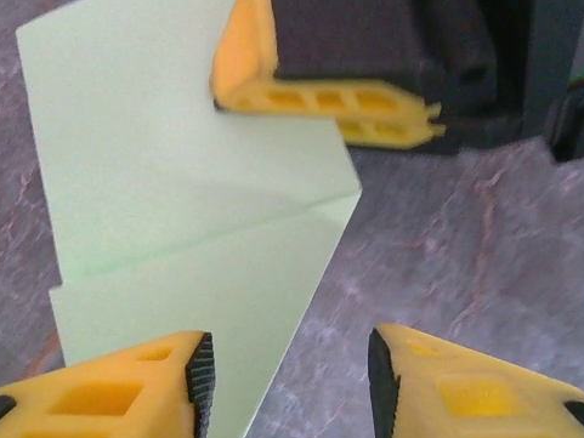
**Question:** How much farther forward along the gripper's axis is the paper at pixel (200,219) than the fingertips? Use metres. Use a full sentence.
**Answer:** The forward distance from the fingertips along the gripper's pointing direction to the paper at pixel (200,219) is 0.046 metres.

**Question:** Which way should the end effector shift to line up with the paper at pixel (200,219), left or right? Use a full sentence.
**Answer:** Measured against the claw, the paper at pixel (200,219) lies left.

